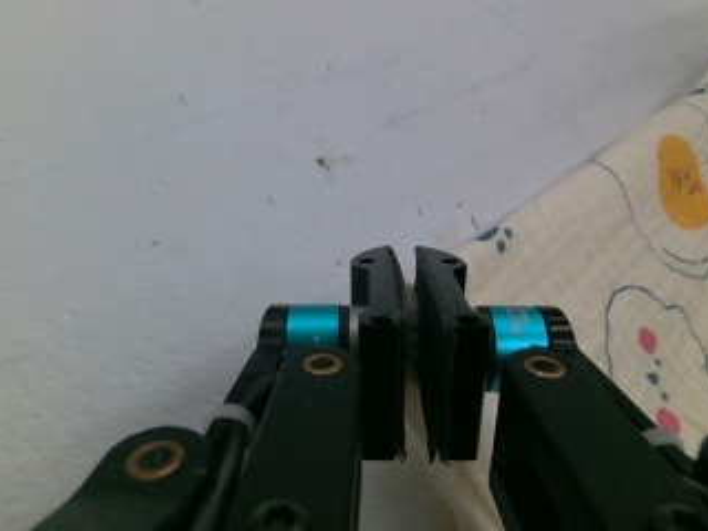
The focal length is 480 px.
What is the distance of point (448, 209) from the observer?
0.176 meters

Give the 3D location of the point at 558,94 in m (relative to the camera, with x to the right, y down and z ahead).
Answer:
(0.102, -0.086, 0.239)

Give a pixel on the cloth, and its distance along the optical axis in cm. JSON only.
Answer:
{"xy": [704, 255], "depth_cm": 18.5}

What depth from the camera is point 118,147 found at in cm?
15.9

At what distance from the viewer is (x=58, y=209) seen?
0.463 ft

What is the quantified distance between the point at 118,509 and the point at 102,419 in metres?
0.073

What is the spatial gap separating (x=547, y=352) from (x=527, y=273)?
0.301 ft

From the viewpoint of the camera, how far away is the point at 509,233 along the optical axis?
16.4 centimetres

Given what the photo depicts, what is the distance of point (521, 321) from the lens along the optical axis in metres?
0.081

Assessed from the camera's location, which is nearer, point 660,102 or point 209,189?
point 209,189

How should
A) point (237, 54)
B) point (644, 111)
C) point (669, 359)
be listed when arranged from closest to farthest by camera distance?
point (669, 359) → point (237, 54) → point (644, 111)

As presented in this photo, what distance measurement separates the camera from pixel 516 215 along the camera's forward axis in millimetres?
169

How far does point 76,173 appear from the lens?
150 mm

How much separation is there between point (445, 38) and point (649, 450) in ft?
0.777

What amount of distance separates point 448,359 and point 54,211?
12.5 cm

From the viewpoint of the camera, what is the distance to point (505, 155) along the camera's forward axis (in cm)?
20.1

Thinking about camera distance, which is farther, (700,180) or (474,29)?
(474,29)

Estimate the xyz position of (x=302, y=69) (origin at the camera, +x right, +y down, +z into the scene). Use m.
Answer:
(-0.022, -0.084, 0.205)
